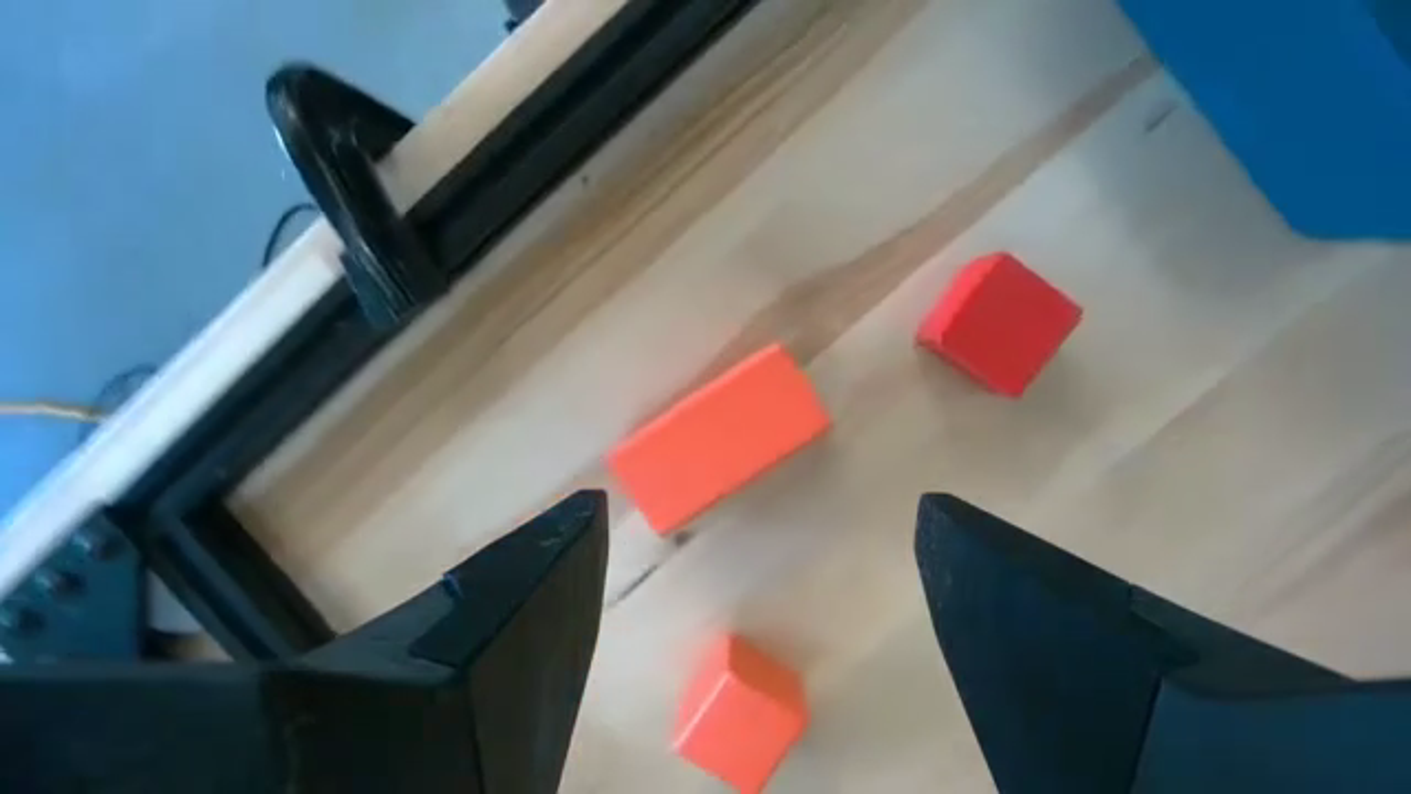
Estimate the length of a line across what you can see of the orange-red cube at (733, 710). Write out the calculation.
Physical size: about 3.8 cm
Opposite edges: (689, 683), (790, 745)
Size in the image = sqrt((790 - 689)^2 + (745 - 683)^2) = 119 px
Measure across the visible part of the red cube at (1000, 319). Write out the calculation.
Physical size: about 3.3 cm
Opposite edges: (962, 372), (1035, 272)
Size in the image = sqrt((1035 - 962)^2 + (372 - 272)^2) = 124 px
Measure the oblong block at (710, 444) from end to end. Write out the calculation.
Physical size: about 6.0 cm
Opposite edges: (631, 497), (808, 379)
Size in the image = sqrt((808 - 631)^2 + (497 - 379)^2) = 213 px
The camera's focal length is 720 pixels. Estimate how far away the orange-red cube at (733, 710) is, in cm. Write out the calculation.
Distance from the camera = focal length * physical size / size in the image = 720 * 3.8 / 119 = 23.0 cm
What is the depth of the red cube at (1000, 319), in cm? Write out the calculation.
Distance from the camera = focal length * physical size / size in the image = 720 * 3.3 / 124 = 19.2 cm
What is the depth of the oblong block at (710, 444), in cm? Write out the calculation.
Distance from the camera = focal length * physical size / size in the image = 720 * 6.0 / 213 = 20.3 cm
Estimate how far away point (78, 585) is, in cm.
22.1
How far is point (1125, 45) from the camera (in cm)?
21.2
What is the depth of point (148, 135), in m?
1.10
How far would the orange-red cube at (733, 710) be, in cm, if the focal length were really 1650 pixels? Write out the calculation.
Distance from the camera = focal length * physical size / size in the image = 1650 * 3.8 / 119 = 52.7 cm
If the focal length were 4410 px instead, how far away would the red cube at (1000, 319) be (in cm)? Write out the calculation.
Distance from the camera = focal length * physical size / size in the image = 4410 * 3.3 / 124 = 117.4 cm
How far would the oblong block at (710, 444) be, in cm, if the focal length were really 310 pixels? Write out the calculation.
Distance from the camera = focal length * physical size / size in the image = 310 * 6.0 / 213 = 8.7 cm
